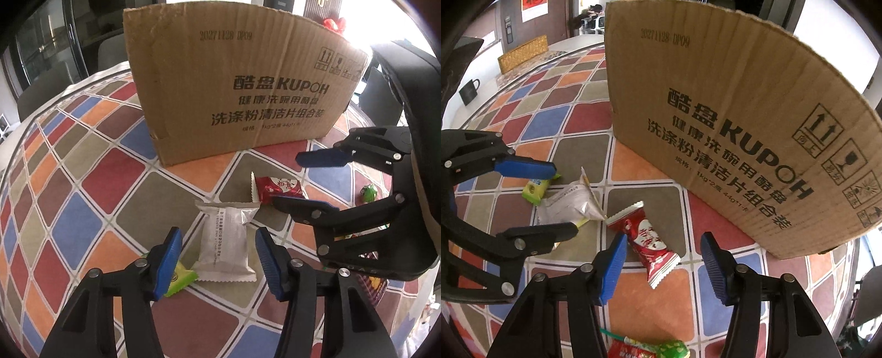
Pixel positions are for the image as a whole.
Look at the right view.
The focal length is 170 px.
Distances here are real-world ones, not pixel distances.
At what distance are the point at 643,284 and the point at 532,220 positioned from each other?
4.78 inches

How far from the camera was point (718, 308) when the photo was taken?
4.48 inches

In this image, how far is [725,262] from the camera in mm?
82

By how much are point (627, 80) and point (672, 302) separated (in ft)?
0.57

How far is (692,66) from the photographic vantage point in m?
0.07

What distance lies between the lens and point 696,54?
2.39 inches

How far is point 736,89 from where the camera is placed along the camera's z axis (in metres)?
0.06

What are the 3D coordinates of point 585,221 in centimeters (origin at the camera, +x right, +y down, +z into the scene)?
(-6.6, 2.7, 12.9)

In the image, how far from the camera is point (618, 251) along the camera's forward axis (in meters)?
0.10

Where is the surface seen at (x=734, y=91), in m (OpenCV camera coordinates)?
(0.033, -0.046, 0.065)

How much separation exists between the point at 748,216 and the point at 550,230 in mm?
145

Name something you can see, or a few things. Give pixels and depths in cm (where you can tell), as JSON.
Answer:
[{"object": "dark mug", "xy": [468, 91]}, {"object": "green lollipop", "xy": [661, 348]}, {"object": "red packet", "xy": [651, 242], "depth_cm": 11.8}, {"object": "gold box", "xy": [522, 51]}]

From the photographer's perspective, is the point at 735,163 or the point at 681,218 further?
the point at 681,218

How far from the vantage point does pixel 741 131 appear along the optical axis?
79mm

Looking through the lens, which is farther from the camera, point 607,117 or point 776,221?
point 607,117

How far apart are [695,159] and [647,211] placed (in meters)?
0.06

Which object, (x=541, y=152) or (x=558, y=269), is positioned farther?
(x=541, y=152)

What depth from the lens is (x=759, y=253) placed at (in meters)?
0.14
